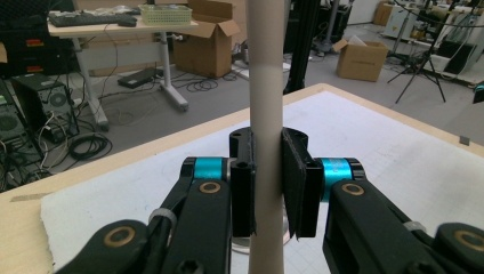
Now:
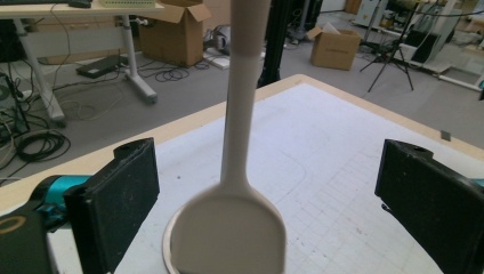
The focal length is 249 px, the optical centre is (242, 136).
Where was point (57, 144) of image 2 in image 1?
[101, 145]
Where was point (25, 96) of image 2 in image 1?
[76, 103]
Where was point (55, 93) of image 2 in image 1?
[100, 101]
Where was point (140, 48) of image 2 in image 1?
[174, 61]
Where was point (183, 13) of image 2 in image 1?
[214, 28]
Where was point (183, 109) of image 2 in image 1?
[211, 116]
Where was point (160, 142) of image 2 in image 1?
[199, 136]
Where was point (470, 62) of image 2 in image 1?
out of view
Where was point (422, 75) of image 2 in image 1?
[456, 87]
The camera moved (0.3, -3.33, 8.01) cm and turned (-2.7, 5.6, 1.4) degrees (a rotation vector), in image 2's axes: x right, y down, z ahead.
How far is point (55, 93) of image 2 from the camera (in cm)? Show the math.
Match in image 1: (100, 101)
Lens distortion: small
Without the rotation = (100, 101) rotated by (2.7, -5.6, -1.4) degrees = (63, 90)
Parallax in x = 63 - 55 = 8 px, too small to triangulate
Estimated depth ≈ 175.7 cm
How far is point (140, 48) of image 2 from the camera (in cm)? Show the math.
Match in image 1: (174, 61)
Lens distortion: small
Without the rotation = (174, 61) rotated by (2.7, -5.6, -1.4) degrees = (144, 47)
Parallax in x = 144 - 140 = 4 px, too small to triangulate
Estimated depth ≈ 249.4 cm
